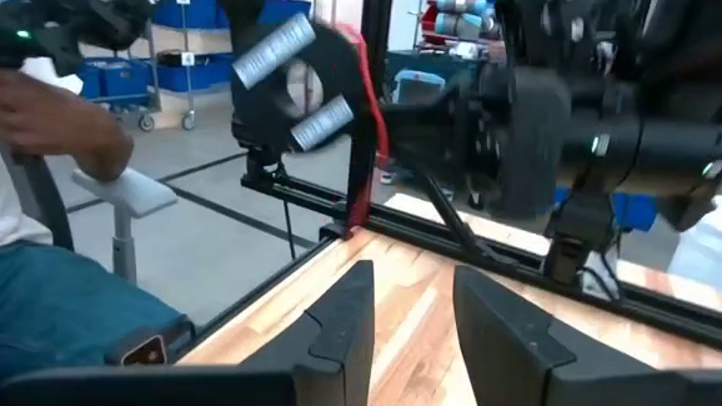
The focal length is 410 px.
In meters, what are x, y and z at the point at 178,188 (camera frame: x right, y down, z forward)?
(-1.116, -0.091, 2.516)

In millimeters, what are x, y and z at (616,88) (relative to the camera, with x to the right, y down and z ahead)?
(122, -55, 188)

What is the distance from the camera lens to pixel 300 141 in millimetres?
202

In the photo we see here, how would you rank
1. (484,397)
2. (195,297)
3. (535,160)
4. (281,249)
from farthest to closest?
1. (281,249)
2. (195,297)
3. (535,160)
4. (484,397)

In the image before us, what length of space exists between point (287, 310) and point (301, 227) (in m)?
1.676

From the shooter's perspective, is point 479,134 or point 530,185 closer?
point 530,185

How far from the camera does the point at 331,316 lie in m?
0.073

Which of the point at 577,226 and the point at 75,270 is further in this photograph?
the point at 75,270

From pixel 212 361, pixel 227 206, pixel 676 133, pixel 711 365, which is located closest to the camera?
pixel 676 133

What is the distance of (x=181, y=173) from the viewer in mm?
2730

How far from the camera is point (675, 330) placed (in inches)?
21.19

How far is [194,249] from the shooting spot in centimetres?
194.3

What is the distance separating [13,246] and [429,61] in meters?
2.081

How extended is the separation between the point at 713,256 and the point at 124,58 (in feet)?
13.193

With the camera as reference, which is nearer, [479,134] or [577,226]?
[479,134]

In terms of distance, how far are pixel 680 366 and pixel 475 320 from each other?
0.583m

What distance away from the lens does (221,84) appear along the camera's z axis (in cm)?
369.8

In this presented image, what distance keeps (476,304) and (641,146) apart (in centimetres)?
16.0

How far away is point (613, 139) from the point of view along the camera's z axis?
0.189m

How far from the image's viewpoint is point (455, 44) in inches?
92.48

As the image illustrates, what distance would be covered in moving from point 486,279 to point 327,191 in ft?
2.422

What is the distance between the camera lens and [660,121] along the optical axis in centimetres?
18.9

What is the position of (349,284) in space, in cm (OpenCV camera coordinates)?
(-0.3, 1.8, 8.9)
